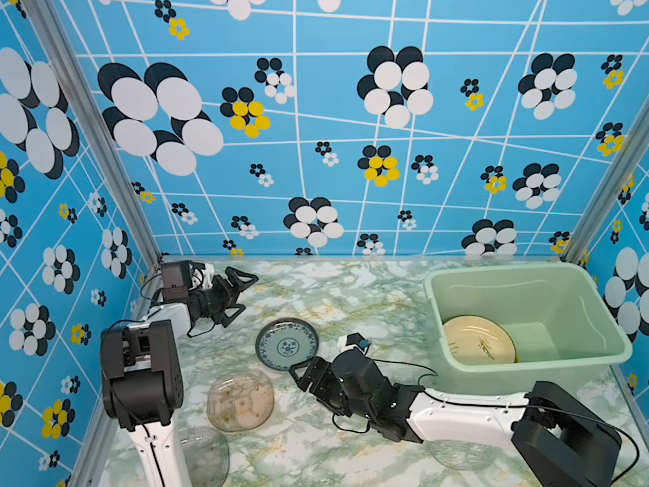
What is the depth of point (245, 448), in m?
0.89
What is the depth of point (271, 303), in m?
1.14
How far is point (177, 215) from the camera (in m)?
1.16
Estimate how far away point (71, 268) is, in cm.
90.4
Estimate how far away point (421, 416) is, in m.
0.62
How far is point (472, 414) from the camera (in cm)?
55.8
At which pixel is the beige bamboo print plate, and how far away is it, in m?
(472, 339), 1.013 m
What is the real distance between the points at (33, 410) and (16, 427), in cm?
4.2
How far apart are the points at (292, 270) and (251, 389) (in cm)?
37.6
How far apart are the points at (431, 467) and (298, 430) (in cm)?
28.0
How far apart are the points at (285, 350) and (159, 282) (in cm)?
43.9
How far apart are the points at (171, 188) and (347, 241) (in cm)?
48.2
